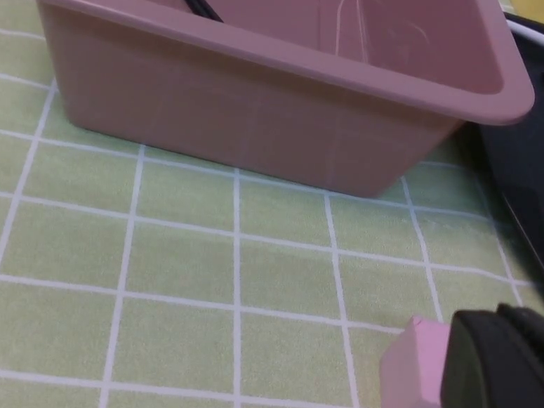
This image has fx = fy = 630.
Quick one: the surface at column 452, row 267 nearer the lens than the pink block near column 415, row 374? Answer yes or no.
no
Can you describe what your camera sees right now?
A dusty pink plastic bin sits on a green surface with a white grid, with a pink block beside dark gripper fingers at the lower right and a black object at the right edge.
What's the z-distance of the surface at column 241, row 314 from the camera? A rough figure will do.
266 mm
So how far away from us is the surface at column 247, row 218 in this picture? A rough figure will do.
303 mm
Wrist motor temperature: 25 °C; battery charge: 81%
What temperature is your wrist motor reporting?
My wrist motor is at 25 °C.
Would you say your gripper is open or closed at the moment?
Hard to tell from this view.
How far apart are the surface at column 241, row 314 and the pink block near column 415, row 374 in real space, point to point? A rough figure will do.
74 mm
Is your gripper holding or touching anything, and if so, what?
It seems to be at a pink block, though I can't tell whether it is gripping it.
